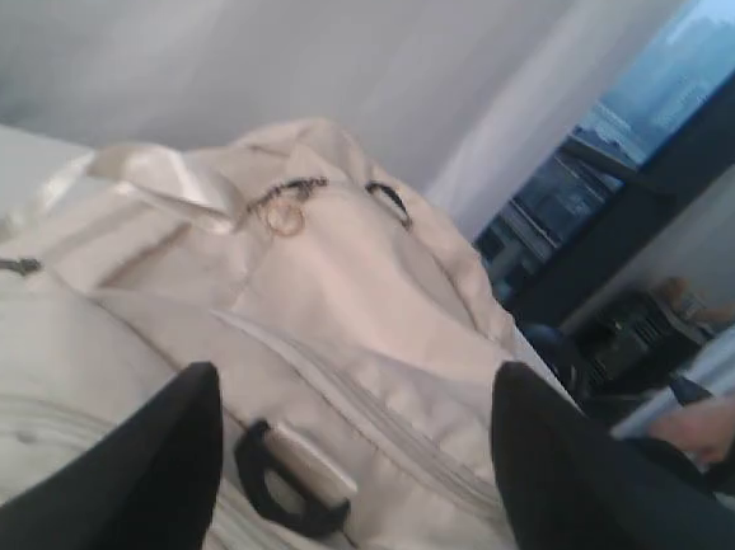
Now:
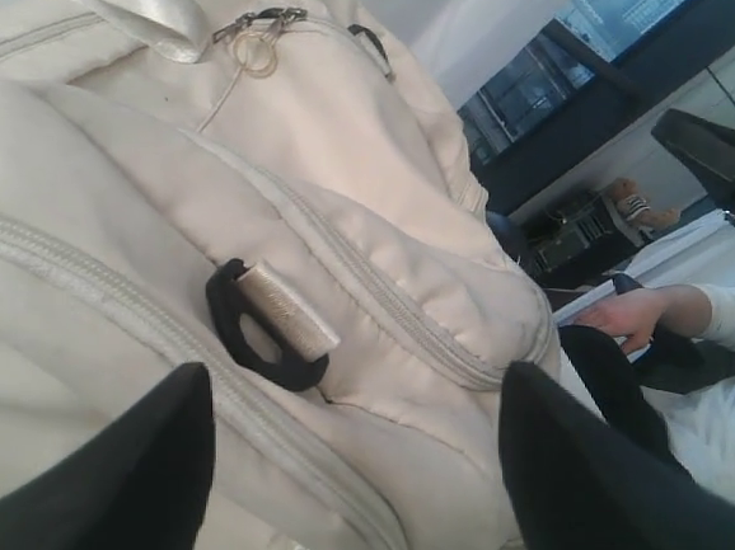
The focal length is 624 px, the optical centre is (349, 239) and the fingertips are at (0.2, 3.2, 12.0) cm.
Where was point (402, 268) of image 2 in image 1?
[417, 410]
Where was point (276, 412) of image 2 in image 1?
out of view
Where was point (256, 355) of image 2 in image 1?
[280, 507]
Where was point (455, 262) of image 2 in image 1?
[476, 395]
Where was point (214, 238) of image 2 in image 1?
[241, 403]
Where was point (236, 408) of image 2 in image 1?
out of view
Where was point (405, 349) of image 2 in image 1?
[425, 488]
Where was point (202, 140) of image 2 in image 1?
[232, 317]
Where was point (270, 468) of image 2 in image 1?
out of view
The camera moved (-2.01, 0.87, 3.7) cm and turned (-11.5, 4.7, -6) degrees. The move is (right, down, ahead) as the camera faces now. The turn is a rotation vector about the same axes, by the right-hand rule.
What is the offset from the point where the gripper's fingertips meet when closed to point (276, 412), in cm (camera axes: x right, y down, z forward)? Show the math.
Same point in image 1: out of view, so can't triangulate
Estimated depth ≈ 17.2 cm
Right of the camera = (x − centre x) × depth ÷ focal length = (276 − 349) × 17.2 ÷ 624 = -2.0 cm
Down from the camera = (y − centre y) × depth ÷ focal length = (412 − 239) × 17.2 ÷ 624 = 4.8 cm
From the fingertips = (right, down, depth) − fingertips = (-2.0, 4.8, 17.2) − (0.2, 3.2, 12.0) = (-2.2, 1.6, 5.2) cm
Between the fingers? no
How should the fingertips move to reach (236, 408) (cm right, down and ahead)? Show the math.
Same point in image 1: out of view, so can't triangulate
Estimated depth ≈ 16.4 cm
Right of the camera = (x − centre x) × depth ÷ focal length = (236 − 349) × 16.4 ÷ 624 = -3.0 cm
Down from the camera = (y − centre y) × depth ÷ focal length = (408 − 239) × 16.4 ÷ 624 = 4.4 cm
From the fingertips = (right, down, depth) − fingertips = (-3.0, 4.4, 16.4) − (0.2, 3.2, 12.0) = (-3.2, 1.2, 4.4) cm
Between the fingers? no
